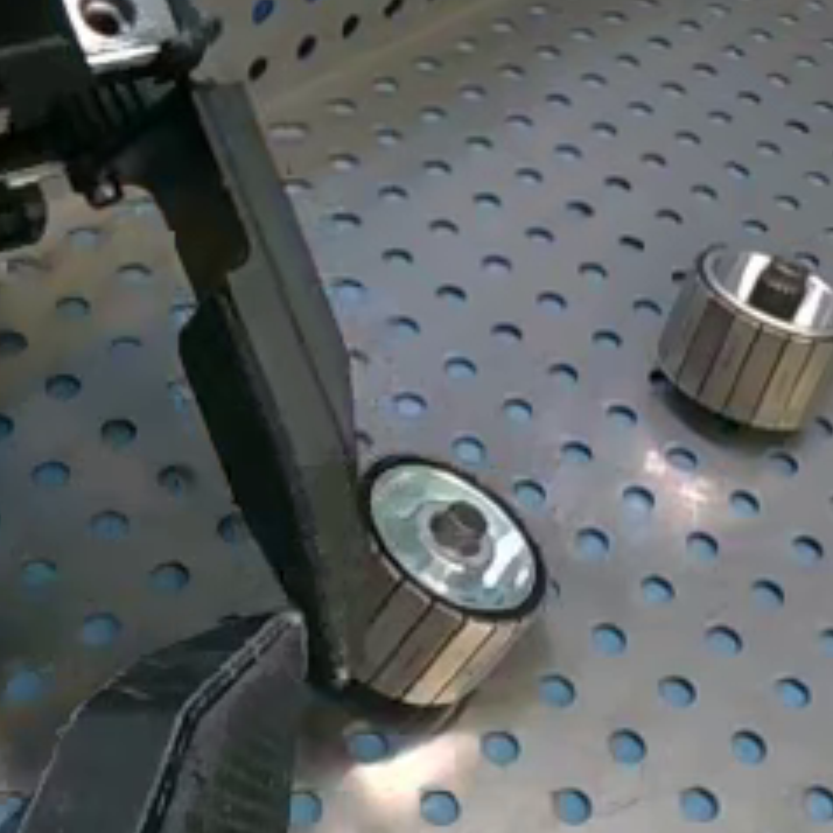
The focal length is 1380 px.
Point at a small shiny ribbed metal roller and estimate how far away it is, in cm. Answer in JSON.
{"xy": [757, 337], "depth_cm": 25.3}
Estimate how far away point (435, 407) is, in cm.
26.3
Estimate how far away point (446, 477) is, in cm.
21.7
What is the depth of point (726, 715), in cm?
23.1
